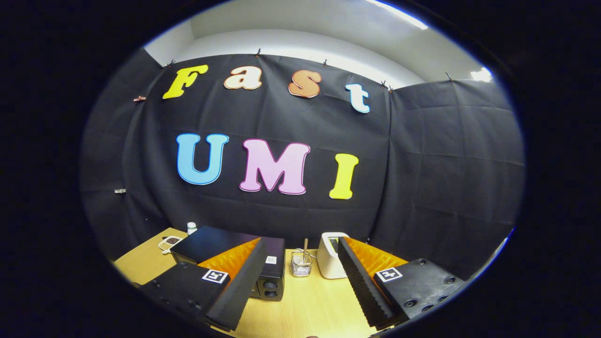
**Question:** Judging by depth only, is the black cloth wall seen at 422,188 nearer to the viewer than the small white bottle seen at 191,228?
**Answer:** no

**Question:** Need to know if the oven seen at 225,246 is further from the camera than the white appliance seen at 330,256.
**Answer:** no

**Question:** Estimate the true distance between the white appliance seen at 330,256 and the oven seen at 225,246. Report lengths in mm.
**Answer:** 348 millimeters

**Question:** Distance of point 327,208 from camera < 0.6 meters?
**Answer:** no

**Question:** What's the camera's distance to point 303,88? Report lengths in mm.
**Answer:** 836 millimeters

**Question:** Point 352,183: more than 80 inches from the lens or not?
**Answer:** no

